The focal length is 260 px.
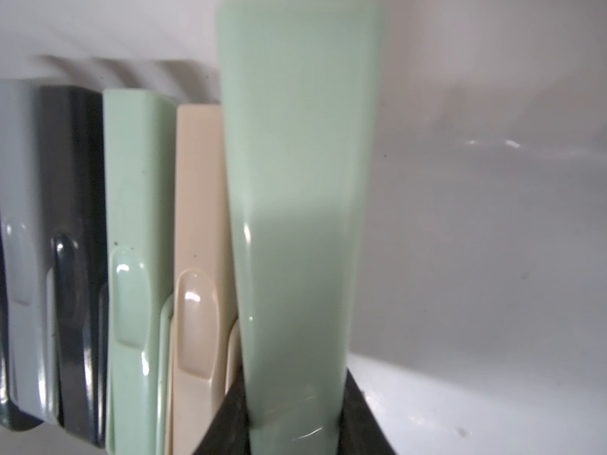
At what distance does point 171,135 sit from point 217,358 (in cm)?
6.8

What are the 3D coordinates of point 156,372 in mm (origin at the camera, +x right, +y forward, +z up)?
(-53, 90, -49)

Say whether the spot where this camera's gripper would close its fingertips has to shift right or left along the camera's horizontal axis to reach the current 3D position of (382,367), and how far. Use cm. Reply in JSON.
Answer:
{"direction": "right", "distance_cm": 3.6}

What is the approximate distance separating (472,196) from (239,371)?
9.6 centimetres

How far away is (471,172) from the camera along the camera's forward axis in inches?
3.51

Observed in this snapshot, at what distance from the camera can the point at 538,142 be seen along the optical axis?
8.4 centimetres

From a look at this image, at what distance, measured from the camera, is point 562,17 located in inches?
3.06

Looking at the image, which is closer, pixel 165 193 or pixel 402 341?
pixel 165 193

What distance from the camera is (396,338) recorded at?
0.333 feet

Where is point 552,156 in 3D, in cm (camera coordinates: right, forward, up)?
(7.7, 8.4, 2.1)

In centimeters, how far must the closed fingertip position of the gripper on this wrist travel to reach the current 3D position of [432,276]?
6.1

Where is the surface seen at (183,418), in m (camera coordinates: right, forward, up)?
(-0.042, 0.088, -0.063)

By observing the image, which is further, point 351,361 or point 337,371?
point 351,361

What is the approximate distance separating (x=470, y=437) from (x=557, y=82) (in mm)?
117

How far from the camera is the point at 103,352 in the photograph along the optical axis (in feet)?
0.314

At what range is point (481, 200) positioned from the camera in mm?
90

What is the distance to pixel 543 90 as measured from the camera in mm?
82

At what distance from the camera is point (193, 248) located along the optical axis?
7.8 centimetres

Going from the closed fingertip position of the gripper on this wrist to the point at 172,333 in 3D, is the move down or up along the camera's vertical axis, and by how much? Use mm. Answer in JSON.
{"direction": "up", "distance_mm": 17}

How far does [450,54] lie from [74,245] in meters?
0.143

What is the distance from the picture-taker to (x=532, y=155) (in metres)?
0.085

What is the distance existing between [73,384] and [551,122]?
0.194m

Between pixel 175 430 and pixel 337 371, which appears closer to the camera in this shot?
pixel 337 371

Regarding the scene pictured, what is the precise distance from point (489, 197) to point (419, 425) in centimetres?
8.5

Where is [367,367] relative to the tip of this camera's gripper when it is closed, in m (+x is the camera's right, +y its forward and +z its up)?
(0.030, 0.011, -0.002)
